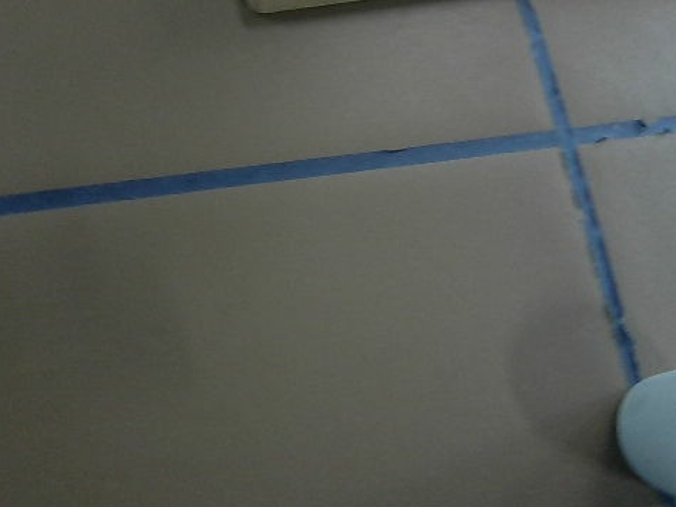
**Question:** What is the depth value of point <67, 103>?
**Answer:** It's about 33.4 centimetres away.

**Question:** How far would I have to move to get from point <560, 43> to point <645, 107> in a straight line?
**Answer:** Around 6.0 centimetres.

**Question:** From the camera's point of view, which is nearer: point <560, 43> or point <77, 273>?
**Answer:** Closer: point <77, 273>

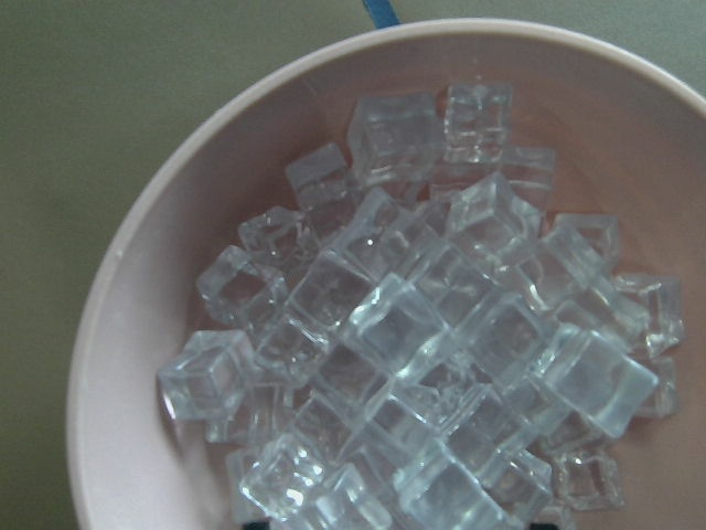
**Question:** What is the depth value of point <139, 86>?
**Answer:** It's about 21.2 centimetres away.

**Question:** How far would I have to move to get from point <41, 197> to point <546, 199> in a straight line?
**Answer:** Around 19.8 centimetres.

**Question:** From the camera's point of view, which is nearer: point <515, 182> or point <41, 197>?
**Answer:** Closer: point <515, 182>

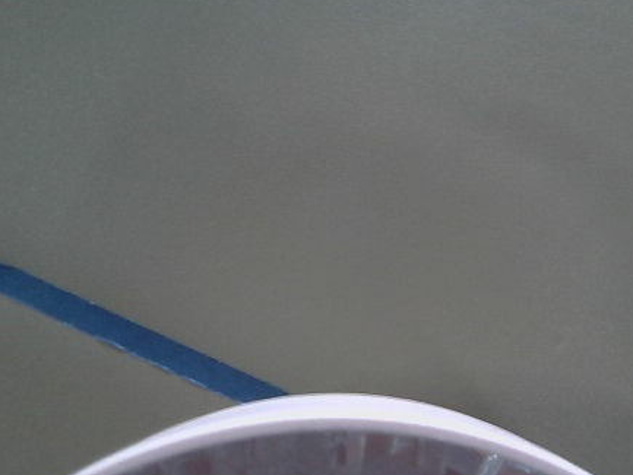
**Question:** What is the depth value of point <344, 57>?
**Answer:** It's about 21.8 centimetres away.

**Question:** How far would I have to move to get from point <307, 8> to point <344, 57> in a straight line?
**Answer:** Around 2.0 centimetres.

